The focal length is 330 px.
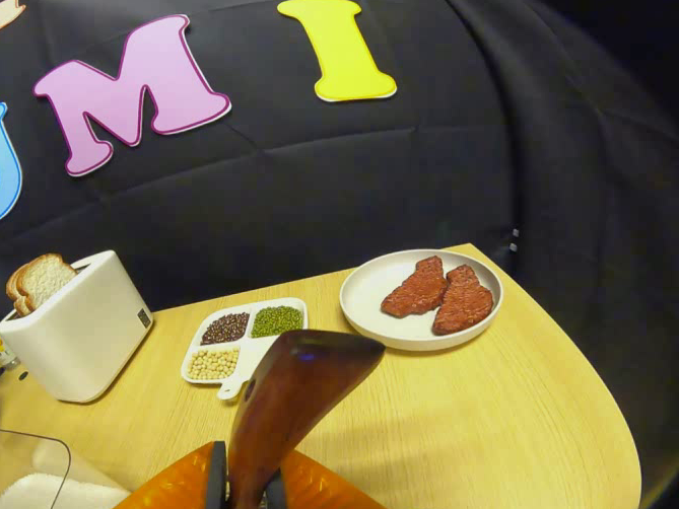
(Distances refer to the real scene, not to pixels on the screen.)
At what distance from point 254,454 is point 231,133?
0.55 m

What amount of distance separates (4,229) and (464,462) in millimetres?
929

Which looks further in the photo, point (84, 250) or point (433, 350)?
point (84, 250)

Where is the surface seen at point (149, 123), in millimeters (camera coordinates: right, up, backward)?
(-311, 287, -468)

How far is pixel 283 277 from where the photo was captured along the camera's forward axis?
63.2 centimetres

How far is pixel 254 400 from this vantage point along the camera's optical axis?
8.1 cm

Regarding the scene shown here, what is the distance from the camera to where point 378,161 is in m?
0.58

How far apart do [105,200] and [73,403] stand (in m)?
0.43

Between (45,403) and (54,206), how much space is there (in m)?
0.45

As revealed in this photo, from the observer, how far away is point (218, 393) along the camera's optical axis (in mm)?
288

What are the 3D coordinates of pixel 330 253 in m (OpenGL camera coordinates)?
(-0.017, 0.001, -0.632)

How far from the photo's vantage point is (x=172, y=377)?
0.34m

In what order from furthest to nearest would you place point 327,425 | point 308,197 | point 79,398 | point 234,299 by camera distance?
point 308,197 > point 234,299 > point 79,398 > point 327,425

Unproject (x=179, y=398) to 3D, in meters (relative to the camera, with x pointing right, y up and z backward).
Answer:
(-0.173, -0.184, -0.297)

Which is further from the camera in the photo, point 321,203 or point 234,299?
point 321,203

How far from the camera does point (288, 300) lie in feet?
1.45

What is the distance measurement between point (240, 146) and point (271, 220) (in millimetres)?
165

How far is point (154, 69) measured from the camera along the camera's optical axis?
42.6cm

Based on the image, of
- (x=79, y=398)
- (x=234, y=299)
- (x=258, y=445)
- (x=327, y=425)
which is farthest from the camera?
(x=234, y=299)

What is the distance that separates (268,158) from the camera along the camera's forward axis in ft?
1.77

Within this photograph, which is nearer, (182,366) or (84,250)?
(182,366)

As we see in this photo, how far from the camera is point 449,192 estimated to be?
24.74 inches

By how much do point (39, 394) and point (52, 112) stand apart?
2.055 ft
